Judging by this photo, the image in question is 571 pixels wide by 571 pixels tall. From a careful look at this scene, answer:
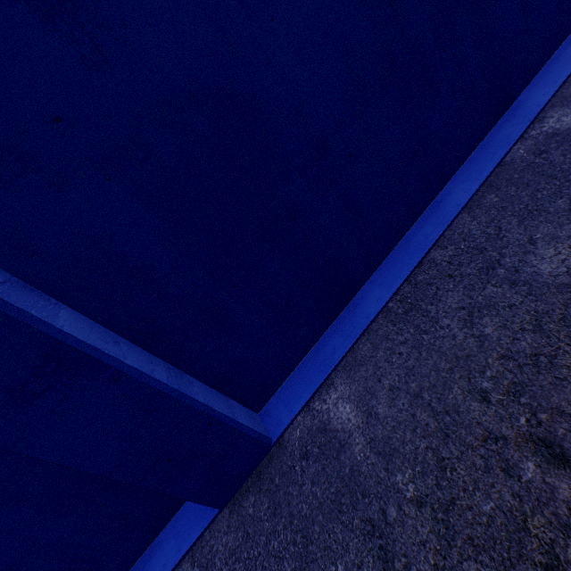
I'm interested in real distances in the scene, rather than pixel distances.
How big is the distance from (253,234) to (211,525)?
3.36 m

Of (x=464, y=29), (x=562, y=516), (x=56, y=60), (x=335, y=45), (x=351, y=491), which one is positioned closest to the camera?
(x=562, y=516)

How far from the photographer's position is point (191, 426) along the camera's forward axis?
2.82m

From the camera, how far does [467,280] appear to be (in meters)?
3.18

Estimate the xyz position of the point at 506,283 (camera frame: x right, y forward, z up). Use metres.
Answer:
(2.24, 2.89, 0.02)

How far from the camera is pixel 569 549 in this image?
1689 millimetres

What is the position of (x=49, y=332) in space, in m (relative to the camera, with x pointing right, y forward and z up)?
(-1.72, 2.08, -0.34)

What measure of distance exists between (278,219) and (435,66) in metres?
2.89

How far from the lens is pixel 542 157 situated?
11.8 feet

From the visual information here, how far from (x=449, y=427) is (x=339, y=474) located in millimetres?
1112

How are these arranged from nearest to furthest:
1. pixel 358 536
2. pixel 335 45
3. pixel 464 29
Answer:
pixel 358 536 → pixel 335 45 → pixel 464 29

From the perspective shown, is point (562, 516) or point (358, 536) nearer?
point (562, 516)

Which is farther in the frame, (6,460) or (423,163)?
(423,163)

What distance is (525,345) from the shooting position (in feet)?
8.07

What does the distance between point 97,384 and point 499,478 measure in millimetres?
3132

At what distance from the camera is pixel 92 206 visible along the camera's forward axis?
2.40 metres

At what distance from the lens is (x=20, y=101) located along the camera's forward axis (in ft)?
6.72

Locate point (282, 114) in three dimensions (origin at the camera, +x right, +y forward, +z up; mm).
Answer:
(-32, 2918, 1746)

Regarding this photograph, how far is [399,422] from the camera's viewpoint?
8.88 feet

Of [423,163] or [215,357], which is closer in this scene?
[215,357]

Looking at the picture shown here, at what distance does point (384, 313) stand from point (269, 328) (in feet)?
4.80

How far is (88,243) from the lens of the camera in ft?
8.05

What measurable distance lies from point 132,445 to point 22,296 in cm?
156
